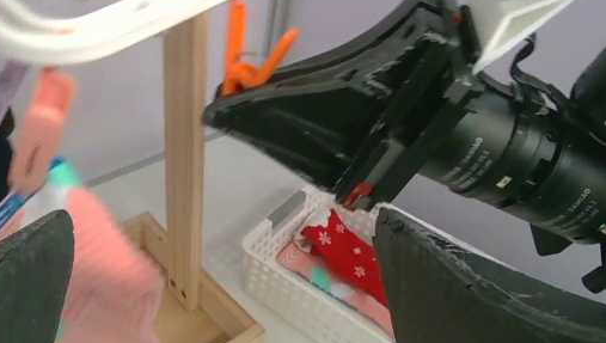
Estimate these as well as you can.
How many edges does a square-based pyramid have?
Eight

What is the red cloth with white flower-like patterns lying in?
The red patterned cloth is lying in a white basket.

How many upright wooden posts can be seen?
One

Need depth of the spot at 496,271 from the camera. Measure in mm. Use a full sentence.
The distance between the lens and the spot at 496,271 is 101 millimetres.

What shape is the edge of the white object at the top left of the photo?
Its edge is curved and rounded.

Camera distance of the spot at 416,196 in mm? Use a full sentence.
From the lens, the spot at 416,196 is about 852 millimetres away.

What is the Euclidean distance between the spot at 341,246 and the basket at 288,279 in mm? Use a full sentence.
The basket at 288,279 lies at a distance from the spot at 341,246 of about 135 millimetres.

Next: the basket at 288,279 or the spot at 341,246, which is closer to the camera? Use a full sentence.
Comparing the basket at 288,279 and the spot at 341,246, the smaller distance from the camera belongs to the basket.

